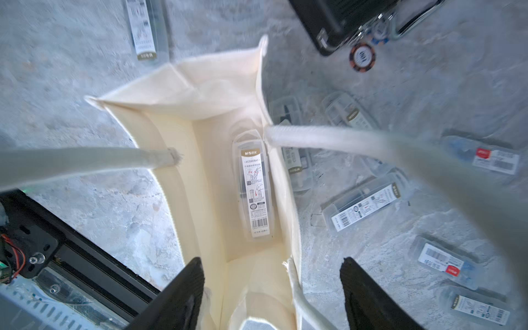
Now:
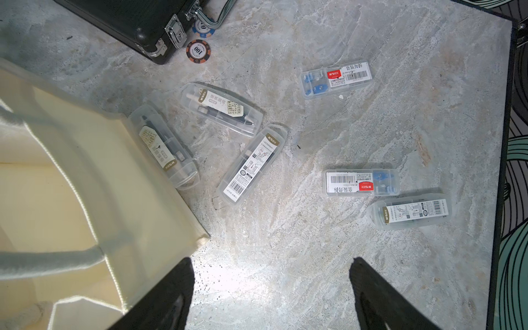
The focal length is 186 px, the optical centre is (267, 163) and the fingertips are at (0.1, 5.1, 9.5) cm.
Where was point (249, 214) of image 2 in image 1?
[338, 242]
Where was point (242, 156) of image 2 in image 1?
[359, 191]
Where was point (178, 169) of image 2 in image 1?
[299, 176]
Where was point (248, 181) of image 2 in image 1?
[356, 218]
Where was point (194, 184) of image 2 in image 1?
[303, 194]
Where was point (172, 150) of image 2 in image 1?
[301, 155]
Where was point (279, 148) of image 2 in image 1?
[395, 200]
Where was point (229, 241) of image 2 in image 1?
[311, 258]
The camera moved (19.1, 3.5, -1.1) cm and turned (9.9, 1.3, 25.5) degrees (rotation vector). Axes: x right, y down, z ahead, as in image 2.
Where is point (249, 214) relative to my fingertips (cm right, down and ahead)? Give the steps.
Same point in image 1: (338, 242)
Lens distortion: small
Corrected for the turn = (338, 242) rotated by (-9.9, -1.3, -25.5) degrees = (375, 239)
Disparity in x = 375 − 249 = 126 px
Pixels from centre = 375 − 267 = 108 px
Depth = (focal length × move right − pixels from centre × move ahead) / disparity = (186 × 19.1 − 108 × (-1.1)) / 126 = (3552.6 − (-118.8)) / 126 = 3671.4 / 126 = 29.1 cm
Right of the camera ≈ -2.8 cm
Down from the camera ≈ 7.4 cm
Offset = (right, down, depth) − fingertips = (-2.8, 7.4, 29.1) − (0.1, 5.1, 9.5) = (-2.9, 2.3, 19.6) cm
Between the fingers? no
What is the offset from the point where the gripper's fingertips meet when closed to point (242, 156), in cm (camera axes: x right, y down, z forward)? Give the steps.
Same point in image 1: (359, 191)
Lens distortion: small
Corrected for the turn = (359, 191) rotated by (-9.9, -1.3, -25.5) degrees = (366, 181)
Disparity in x = 366 − 242 = 124 px
Pixels from centre = 366 − 267 = 99 px
Depth = (focal length × move right − pixels from centre × move ahead) / disparity = (186 × 19.1 − 99 × (-1.1)) / 124 = (3552.6 − (-108.9)) / 124 = 3661.5 / 124 = 29.5 cm
Right of the camera ≈ -3.8 cm
Down from the camera ≈ -1.0 cm
Offset = (right, down, depth) − fingertips = (-3.8, -1.0, 29.5) − (0.1, 5.1, 9.5) = (-3.9, -6.1, 20.0) cm
Between the fingers? no
